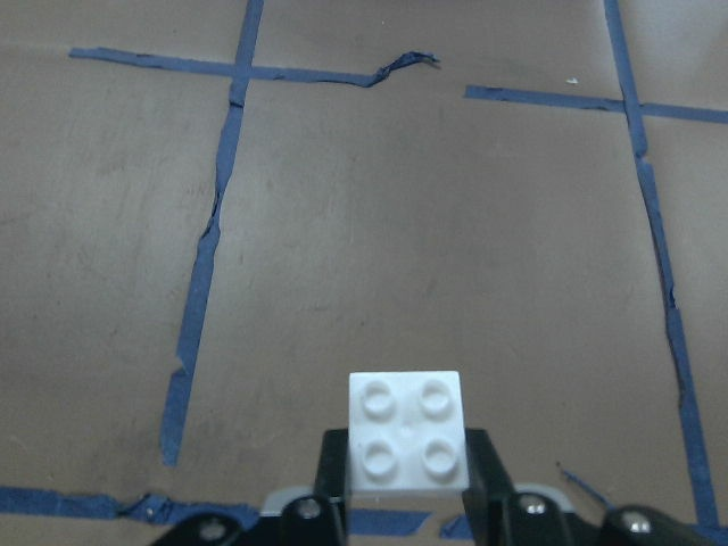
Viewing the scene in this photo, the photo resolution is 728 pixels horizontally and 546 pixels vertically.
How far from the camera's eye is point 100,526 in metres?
0.22

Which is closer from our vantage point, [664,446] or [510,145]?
[664,446]

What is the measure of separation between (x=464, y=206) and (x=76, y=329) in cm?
20.5

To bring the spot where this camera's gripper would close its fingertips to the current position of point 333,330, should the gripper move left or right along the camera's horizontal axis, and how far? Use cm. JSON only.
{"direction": "left", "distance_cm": 2.8}

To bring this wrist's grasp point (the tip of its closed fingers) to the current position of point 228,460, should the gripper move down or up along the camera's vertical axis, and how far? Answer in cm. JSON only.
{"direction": "down", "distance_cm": 2.4}

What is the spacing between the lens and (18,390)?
23.6 cm

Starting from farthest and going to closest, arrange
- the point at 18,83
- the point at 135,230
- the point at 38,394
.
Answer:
1. the point at 18,83
2. the point at 135,230
3. the point at 38,394

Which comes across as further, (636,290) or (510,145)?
(510,145)

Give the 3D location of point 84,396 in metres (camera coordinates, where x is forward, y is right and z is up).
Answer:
(0.237, -0.126, -0.055)

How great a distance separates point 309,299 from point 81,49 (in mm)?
212

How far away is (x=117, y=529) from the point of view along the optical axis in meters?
0.22

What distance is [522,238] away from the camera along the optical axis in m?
0.29

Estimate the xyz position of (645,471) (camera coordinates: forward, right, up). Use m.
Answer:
(0.242, 0.128, -0.091)

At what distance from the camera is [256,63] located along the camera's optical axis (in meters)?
0.32

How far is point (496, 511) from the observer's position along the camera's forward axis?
0.12 metres

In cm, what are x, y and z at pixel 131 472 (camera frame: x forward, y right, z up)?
(22.6, -10.1, -8.5)

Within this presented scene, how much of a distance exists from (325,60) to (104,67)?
5.18 inches

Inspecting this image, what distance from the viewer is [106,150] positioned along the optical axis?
289 mm

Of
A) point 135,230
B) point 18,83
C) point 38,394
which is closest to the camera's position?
point 38,394

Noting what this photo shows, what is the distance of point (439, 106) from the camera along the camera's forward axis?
31.9 cm

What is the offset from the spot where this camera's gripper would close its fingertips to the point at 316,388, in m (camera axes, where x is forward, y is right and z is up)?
(0.086, -0.035, 0.004)

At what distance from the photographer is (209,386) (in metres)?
0.24

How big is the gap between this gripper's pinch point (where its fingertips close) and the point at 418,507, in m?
0.08

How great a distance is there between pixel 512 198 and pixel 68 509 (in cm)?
26.0

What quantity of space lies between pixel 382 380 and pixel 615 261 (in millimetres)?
189

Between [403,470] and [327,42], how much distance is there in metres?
0.28
